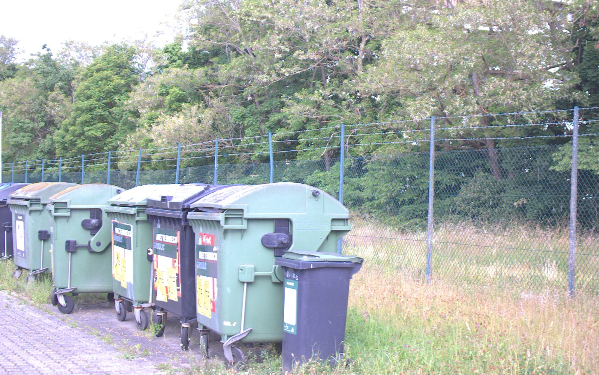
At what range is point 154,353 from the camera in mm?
9000

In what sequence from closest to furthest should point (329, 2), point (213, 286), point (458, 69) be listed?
point (213, 286) → point (458, 69) → point (329, 2)

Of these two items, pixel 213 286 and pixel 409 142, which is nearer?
pixel 213 286

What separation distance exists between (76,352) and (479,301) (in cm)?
583

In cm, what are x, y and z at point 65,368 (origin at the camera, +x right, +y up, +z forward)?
(-179, -141, 823)

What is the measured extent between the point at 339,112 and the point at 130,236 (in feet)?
120

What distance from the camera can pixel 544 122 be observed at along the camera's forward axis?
2977 cm

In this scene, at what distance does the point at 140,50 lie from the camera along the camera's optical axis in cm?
7488

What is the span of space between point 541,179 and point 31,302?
23573mm

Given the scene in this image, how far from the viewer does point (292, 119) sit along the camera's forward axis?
49779mm

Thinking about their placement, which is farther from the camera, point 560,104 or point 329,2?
point 329,2

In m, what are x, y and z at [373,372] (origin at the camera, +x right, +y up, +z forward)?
(0.53, -1.30, 7.42)

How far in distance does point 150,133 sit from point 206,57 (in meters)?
5.88

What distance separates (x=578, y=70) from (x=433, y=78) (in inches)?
171

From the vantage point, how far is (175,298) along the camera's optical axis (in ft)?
31.7

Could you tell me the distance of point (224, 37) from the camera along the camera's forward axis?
2144 inches

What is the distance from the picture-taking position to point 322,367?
742cm

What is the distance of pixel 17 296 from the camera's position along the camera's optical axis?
13.7 meters

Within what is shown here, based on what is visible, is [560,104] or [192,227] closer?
[192,227]

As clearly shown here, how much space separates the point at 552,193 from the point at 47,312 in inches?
908

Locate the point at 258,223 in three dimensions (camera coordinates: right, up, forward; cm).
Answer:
(-29, -29, 798)

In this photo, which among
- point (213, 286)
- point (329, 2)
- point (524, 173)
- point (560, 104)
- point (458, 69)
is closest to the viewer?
point (213, 286)

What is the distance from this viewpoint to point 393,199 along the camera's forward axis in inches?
1553
